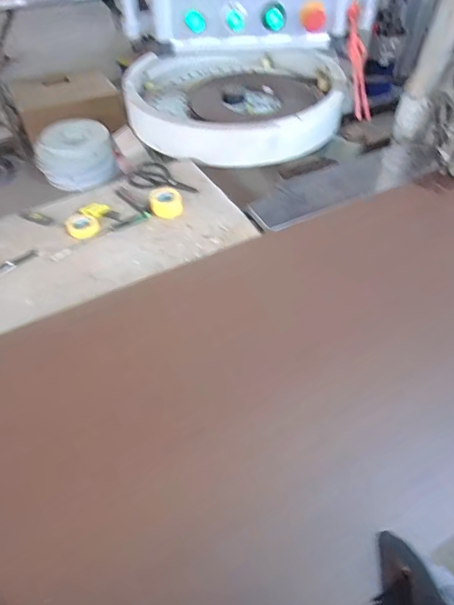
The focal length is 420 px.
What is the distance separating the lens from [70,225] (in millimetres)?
939

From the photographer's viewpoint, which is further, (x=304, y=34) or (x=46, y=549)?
(x=304, y=34)

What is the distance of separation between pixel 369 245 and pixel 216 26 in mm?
910

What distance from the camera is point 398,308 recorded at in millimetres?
1517

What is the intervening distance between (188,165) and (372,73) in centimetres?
193.6

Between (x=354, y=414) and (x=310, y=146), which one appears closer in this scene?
(x=310, y=146)

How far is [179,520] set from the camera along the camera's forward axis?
602mm

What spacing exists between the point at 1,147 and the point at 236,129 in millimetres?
2019

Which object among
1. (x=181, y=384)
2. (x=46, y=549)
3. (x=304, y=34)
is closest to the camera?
(x=46, y=549)

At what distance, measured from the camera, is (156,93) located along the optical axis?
1.34m

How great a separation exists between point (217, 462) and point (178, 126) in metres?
0.83

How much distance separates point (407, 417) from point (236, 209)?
1.11 m

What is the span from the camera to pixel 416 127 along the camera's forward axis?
1121mm

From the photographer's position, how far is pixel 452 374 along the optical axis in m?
1.53

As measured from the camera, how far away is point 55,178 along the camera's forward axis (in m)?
2.48

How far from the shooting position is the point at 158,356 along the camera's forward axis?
692mm

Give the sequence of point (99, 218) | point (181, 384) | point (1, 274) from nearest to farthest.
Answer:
point (181, 384) → point (1, 274) → point (99, 218)

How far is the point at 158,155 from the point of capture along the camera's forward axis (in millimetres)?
1197

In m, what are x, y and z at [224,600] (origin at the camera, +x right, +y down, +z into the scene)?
(-0.003, 0.392, 0.556)

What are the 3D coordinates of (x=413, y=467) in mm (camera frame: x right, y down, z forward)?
(684, 607, 1550)

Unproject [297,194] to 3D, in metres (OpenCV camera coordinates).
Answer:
(0.163, -0.251, 0.977)

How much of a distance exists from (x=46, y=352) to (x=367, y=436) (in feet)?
4.31

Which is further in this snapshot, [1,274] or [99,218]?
[99,218]
